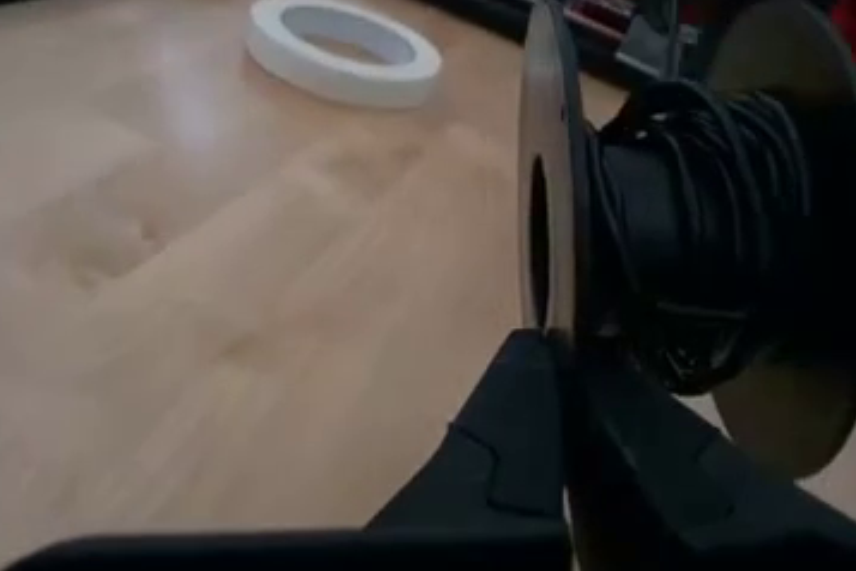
The Euclidean distance from the gripper fingertips to the round black spool at (x=694, y=226) is 3 cm.
